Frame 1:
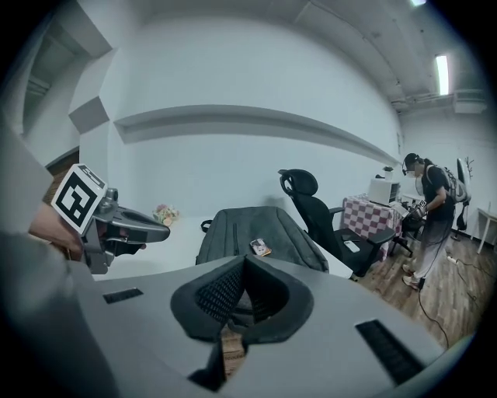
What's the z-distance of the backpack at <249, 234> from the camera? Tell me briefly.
About 404 millimetres.
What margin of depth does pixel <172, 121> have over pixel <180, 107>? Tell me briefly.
Around 107 millimetres, I think.
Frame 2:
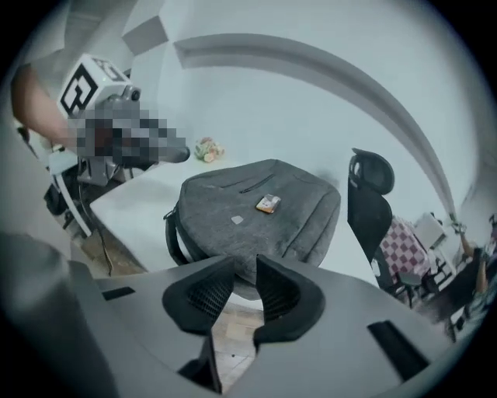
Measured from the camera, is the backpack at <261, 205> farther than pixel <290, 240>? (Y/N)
Y.
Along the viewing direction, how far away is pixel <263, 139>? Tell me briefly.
That's 720 millimetres.
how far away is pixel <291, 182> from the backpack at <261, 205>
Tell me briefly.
Looks like 158 millimetres.
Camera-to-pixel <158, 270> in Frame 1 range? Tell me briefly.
It's 265 millimetres away.
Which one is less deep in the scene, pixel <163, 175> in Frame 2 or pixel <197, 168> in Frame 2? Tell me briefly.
Pixel <163, 175> in Frame 2 is closer to the camera.
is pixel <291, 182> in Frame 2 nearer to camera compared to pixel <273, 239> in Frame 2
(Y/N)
N.
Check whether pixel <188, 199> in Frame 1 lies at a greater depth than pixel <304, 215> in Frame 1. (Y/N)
Y.
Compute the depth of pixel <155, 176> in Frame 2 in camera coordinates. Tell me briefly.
Close to 356 millimetres.
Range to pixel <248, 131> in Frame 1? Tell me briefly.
Around 855 millimetres.
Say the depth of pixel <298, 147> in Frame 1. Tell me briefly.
Looks like 983 millimetres.
